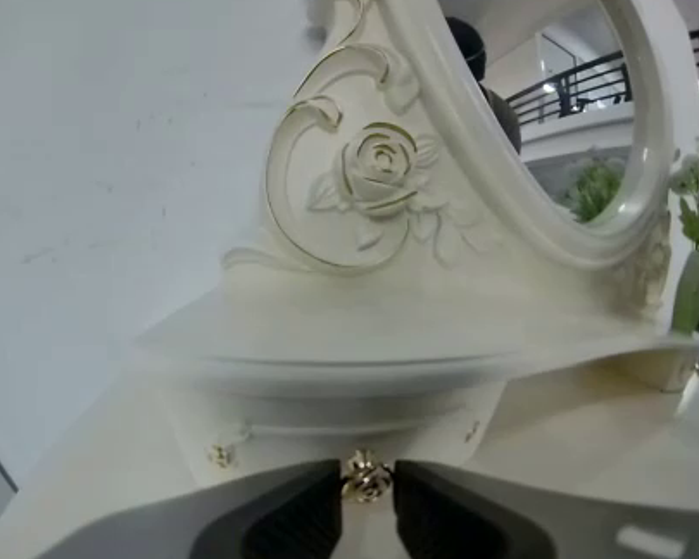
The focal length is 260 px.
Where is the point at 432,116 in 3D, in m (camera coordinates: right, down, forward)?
(0.066, -0.138, 0.203)

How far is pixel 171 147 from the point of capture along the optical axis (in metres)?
0.208

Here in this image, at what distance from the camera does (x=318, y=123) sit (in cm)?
18.7

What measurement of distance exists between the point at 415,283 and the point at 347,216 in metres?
0.081

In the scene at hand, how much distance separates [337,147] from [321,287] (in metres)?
0.106

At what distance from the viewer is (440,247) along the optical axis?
225mm

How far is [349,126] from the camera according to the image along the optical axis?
0.191 meters

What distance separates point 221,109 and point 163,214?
0.362 ft

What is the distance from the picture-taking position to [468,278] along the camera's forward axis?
235 millimetres

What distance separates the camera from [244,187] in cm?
20.8

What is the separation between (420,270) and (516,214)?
0.364ft

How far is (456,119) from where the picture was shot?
20.2cm

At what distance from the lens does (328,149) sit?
18.9 centimetres

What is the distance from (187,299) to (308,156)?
15.1 centimetres

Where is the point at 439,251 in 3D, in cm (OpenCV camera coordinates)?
(7.8, -2.7, 22.5)

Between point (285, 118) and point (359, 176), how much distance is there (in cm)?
7.0

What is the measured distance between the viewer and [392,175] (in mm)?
194

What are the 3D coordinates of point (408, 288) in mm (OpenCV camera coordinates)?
(50, 7, 221)
